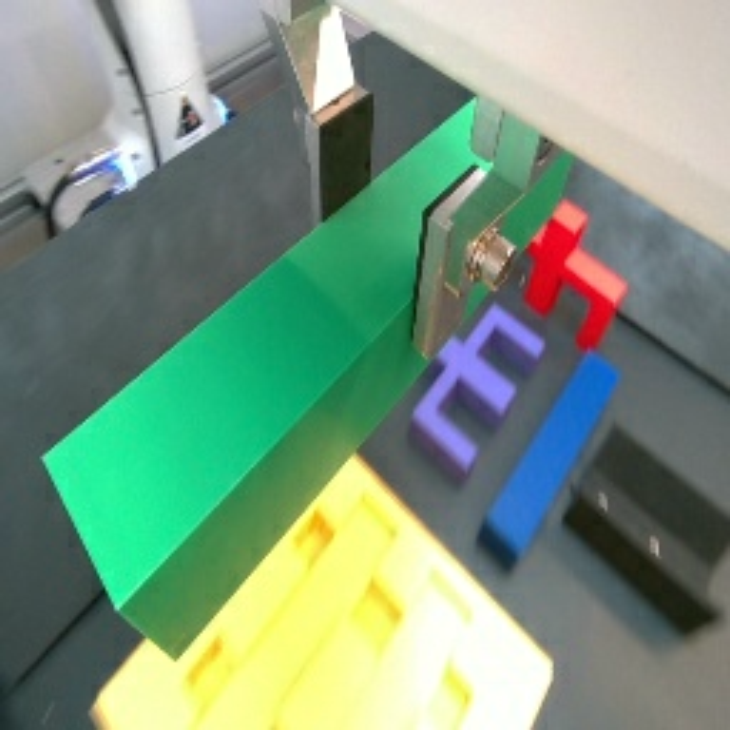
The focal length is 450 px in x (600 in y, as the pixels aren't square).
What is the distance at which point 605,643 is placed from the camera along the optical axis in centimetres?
37.6

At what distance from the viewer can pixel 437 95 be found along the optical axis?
0.61m

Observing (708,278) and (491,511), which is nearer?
(491,511)

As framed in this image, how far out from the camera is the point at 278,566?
13.79 inches

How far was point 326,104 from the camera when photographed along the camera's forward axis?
14.5 centimetres

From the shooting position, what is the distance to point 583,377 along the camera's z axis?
45.9cm

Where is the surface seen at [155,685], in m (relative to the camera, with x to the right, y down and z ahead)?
(-0.141, 0.167, 0.310)

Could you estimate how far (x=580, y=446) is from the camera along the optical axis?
422 mm

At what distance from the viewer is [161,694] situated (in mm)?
307

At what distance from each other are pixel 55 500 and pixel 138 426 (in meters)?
0.32

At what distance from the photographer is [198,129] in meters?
0.54

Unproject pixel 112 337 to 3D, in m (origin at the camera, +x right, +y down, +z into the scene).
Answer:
(-0.214, -0.020, 0.389)

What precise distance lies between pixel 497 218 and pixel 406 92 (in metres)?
0.52

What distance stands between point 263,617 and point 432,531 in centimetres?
16.8

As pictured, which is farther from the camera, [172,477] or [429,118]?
[429,118]

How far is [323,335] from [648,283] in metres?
0.54

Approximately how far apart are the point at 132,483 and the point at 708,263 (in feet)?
1.96

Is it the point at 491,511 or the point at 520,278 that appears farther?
the point at 520,278

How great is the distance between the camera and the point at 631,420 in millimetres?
479

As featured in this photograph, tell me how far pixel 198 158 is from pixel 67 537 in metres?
0.28

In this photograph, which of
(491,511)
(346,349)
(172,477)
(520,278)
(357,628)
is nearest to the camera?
(172,477)

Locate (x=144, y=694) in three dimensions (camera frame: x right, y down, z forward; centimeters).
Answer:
(-14.8, 17.0, 30.7)

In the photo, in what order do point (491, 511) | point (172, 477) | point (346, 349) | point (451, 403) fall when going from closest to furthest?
point (172, 477) < point (346, 349) < point (491, 511) < point (451, 403)
